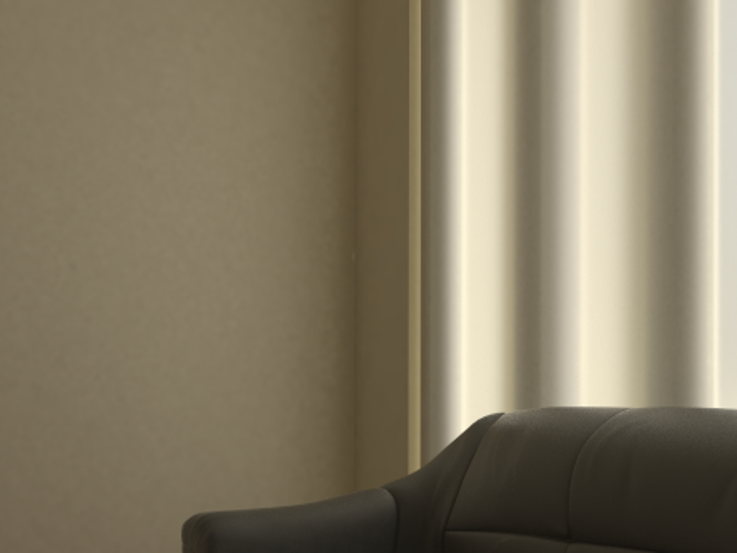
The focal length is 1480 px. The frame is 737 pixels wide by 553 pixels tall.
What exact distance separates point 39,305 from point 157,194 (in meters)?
0.51

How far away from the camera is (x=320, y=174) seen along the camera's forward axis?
16.4 ft

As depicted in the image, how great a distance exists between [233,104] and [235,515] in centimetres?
167

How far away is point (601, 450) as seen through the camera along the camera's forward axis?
3282 millimetres

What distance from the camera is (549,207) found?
409cm

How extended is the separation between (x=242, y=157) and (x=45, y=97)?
66 cm

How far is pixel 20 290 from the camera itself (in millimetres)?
4485

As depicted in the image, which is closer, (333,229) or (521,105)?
(521,105)

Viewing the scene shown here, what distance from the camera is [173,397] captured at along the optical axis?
4.72 m

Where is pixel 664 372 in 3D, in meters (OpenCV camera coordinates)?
(0.74, 0.24, 3.66)

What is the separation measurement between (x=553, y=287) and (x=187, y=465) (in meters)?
1.40

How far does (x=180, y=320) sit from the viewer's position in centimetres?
474

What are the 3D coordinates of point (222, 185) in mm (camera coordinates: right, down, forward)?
(-468, -292, 4821)

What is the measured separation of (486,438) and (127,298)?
4.62 ft

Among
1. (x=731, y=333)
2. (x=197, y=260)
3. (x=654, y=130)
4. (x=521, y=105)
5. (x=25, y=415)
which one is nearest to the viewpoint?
(x=731, y=333)

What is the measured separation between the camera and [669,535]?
3016 mm

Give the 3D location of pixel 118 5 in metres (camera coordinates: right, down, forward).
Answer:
(-0.77, -0.84, 4.66)

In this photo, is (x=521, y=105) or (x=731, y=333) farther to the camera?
(x=521, y=105)

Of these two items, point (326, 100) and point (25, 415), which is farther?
point (326, 100)

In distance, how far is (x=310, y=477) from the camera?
496 cm

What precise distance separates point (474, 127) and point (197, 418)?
1.29 meters

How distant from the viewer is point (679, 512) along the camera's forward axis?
9.83 ft

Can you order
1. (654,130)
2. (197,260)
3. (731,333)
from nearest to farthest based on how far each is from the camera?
(731,333)
(654,130)
(197,260)
